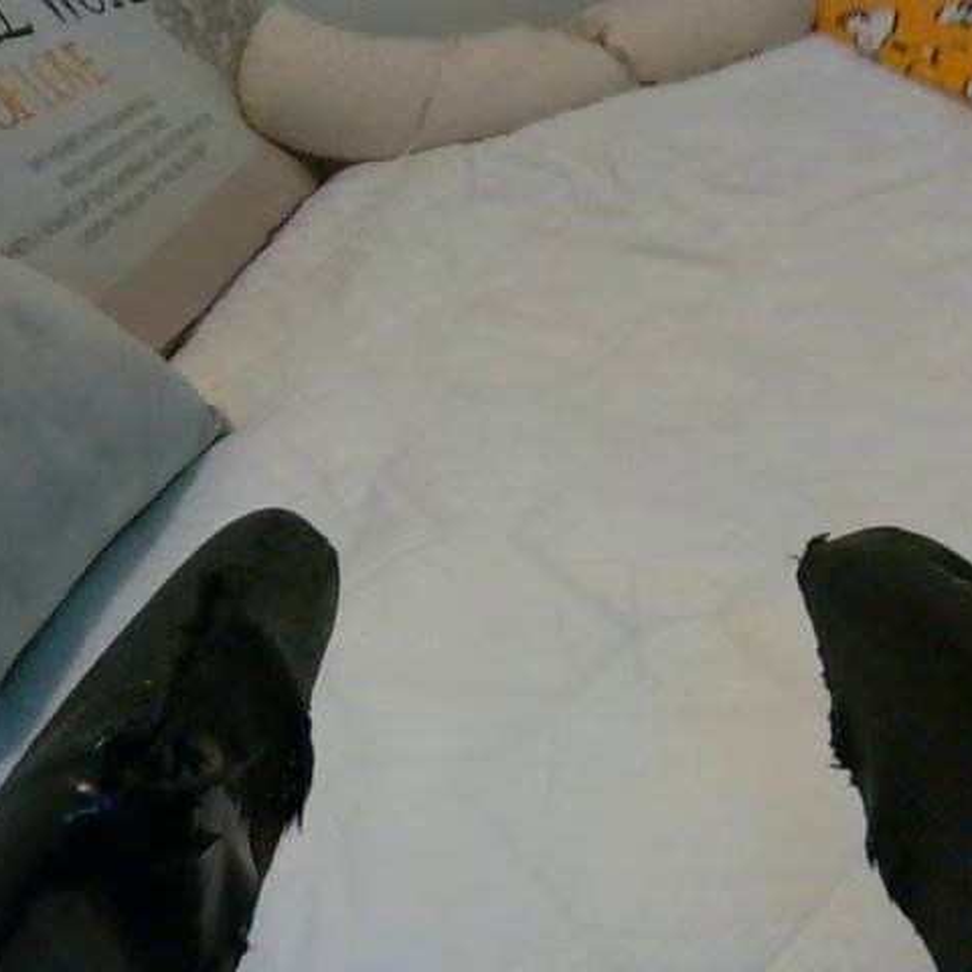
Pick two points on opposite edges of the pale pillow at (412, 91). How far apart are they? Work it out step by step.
Physical size ~ 42.0 cm
Opposite edges: (239, 76), (576, 106)
Size in pixels = sqrt((576 - 239)**2 + (106 - 76)**2) = 338 px
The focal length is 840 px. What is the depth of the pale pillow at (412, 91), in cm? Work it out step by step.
Distance from the camera = focal length * physical size / size in pixels = 840 * 42.0 / 338 = 104.4 cm
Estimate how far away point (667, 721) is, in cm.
29.2
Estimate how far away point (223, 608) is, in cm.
7.7
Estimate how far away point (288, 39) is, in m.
1.04
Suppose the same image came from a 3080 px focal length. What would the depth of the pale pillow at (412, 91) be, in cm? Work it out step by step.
Distance from the camera = focal length * physical size / size in pixels = 3080 * 42.0 / 338 = 382.7 cm
